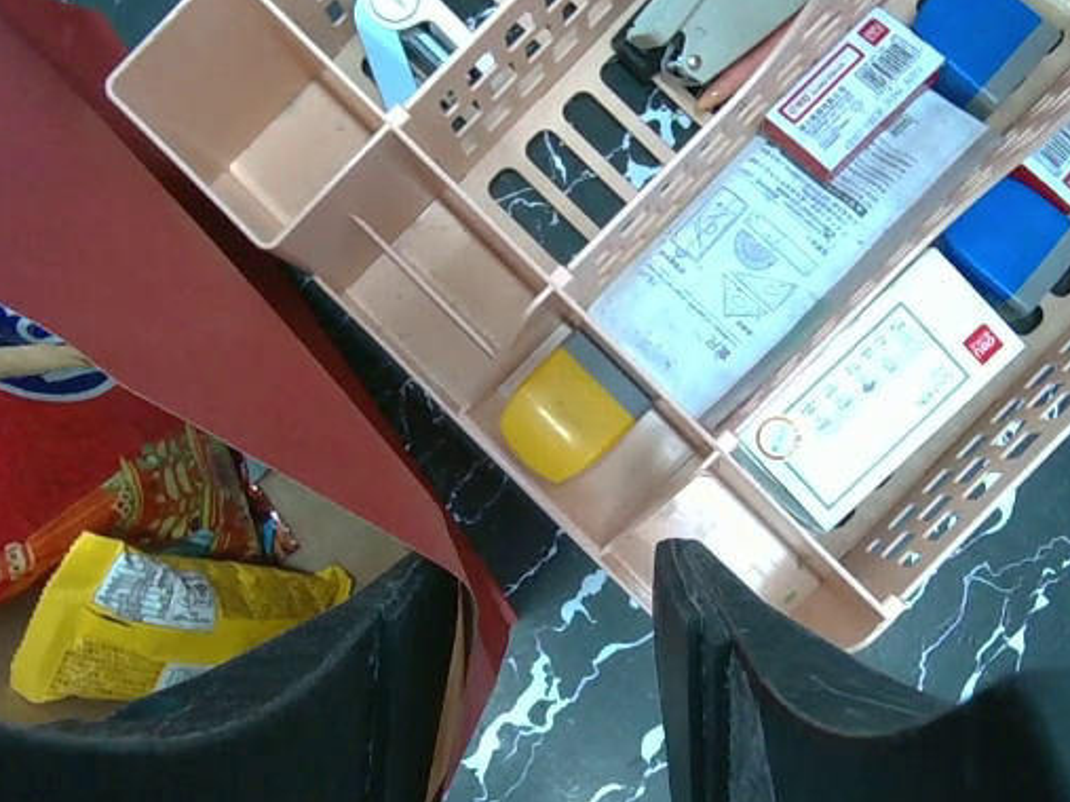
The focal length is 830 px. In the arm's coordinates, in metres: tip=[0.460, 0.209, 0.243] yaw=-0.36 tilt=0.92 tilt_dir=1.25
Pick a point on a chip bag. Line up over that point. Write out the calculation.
Chip bag: pixel (41, 461)
Where the gripper would land: (595, 517)
Gap right in the image ≈ -0.175 m
Gap up in the image ≈ 0.021 m
Image right, in the arm's axes = (cos(yaw), sin(yaw)) = (cos(-0.36), sin(-0.36)) = (0.936, -0.352)
Image up, in the arm's axes = (-sin(yaw), cos(yaw)) = (0.352, 0.936)
Move = gap right × image right + gap up × image up = -0.175 × (0.936, -0.352) + 0.021 × (0.352, 0.936) = (-0.156, 0.081) m
Goal = tip + move = (0.460, 0.209) + (-0.156, 0.081) = (0.304, 0.290) m
Distance to move = √((-0.156)² + 0.081²) = 0.176 m
Lined up before moving (within 0.02 m)? 0.176 ≥ 0.02, so no
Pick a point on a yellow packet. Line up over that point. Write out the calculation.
Yellow packet: pixel (129, 621)
Where the gripper would land: (595, 517)
Gap right in the image ≈ -0.157 m
Gap up in the image ≈ -0.034 m
Image right, in the arm's axes = (cos(yaw), sin(yaw)) = (cos(-0.36), sin(-0.36)) = (0.936, -0.352)
Image up, in the arm's axes = (-sin(yaw), cos(yaw)) = (0.352, 0.936)
Move = gap right × image right + gap up × image up = -0.157 × (0.936, -0.352) + (-0.034) × (0.352, 0.936) = (-0.159, 0.023) m
Goal = tip + move = (0.460, 0.209) + (-0.159, 0.023) = (0.301, 0.232) m
Distance to move = √((-0.159)² + 0.023²) = 0.161 m
Lined up before moving (within 0.02 m)? 0.161 ≥ 0.02, so no
